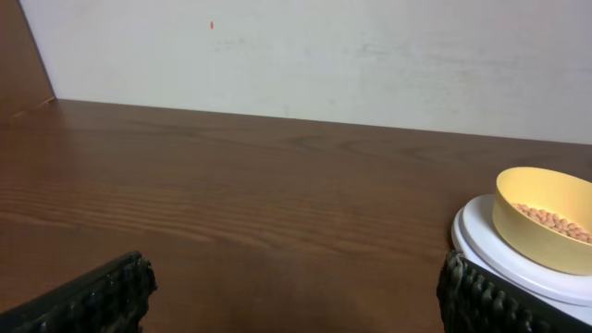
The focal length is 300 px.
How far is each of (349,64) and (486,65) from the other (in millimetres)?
248

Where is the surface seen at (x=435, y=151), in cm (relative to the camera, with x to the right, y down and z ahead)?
(23.2, -2.7, 51.1)

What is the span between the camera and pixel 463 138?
562 mm

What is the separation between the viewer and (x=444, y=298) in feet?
0.30

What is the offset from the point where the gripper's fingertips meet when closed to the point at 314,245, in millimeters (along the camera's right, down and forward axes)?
(18, 50, 223)

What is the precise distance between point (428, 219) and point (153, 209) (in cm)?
33.0

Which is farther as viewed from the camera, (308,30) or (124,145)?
(308,30)

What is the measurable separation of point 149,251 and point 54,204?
0.507ft

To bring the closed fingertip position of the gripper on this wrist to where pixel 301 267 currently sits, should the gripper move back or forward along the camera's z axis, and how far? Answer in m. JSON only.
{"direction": "forward", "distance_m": 0.198}

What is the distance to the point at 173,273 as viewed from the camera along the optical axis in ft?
0.92

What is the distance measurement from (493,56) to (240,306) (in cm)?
58.3

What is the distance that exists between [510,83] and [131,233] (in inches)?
26.06

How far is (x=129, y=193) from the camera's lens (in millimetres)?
376

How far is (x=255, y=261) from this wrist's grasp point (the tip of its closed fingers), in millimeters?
215

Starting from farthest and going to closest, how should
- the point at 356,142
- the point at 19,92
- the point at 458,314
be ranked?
the point at 19,92
the point at 356,142
the point at 458,314

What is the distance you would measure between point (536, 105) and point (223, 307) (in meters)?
0.66

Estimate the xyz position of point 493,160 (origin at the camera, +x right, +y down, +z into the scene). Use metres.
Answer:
(0.321, -0.011, 0.492)

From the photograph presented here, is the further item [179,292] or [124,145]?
[124,145]

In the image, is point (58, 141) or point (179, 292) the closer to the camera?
point (179, 292)

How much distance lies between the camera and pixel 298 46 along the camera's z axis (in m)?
0.55

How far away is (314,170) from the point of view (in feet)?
1.45

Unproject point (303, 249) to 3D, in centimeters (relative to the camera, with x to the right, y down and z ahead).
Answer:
(0.5, 8.6, 31.4)

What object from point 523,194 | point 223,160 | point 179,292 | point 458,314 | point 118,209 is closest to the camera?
point 458,314

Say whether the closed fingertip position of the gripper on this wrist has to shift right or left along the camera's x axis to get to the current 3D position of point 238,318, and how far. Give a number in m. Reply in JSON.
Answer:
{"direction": "left", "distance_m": 0.049}

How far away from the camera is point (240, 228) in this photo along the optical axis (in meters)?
0.34

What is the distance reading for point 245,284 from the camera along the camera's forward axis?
0.903 feet

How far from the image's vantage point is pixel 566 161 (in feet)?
1.66
